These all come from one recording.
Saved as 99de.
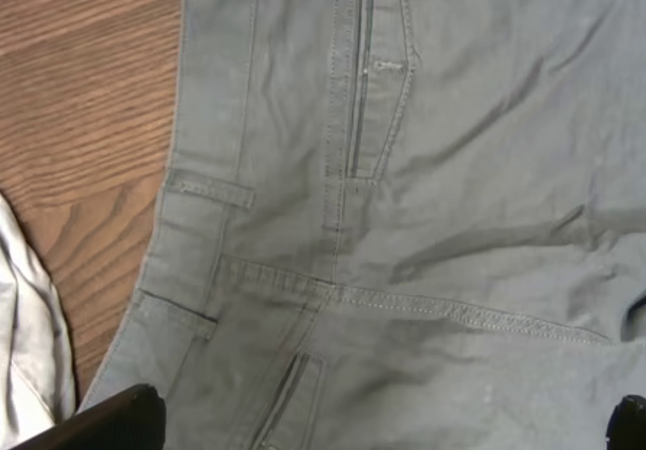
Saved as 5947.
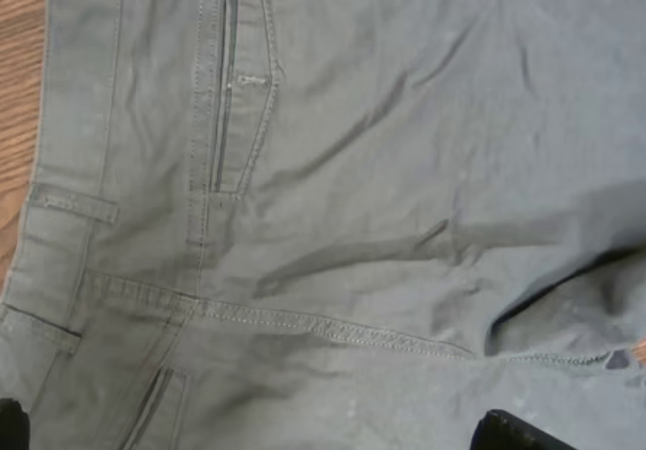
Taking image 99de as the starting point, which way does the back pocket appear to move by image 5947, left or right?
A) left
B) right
A
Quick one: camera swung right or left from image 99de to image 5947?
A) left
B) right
B
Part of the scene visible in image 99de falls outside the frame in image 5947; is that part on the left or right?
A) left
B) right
A
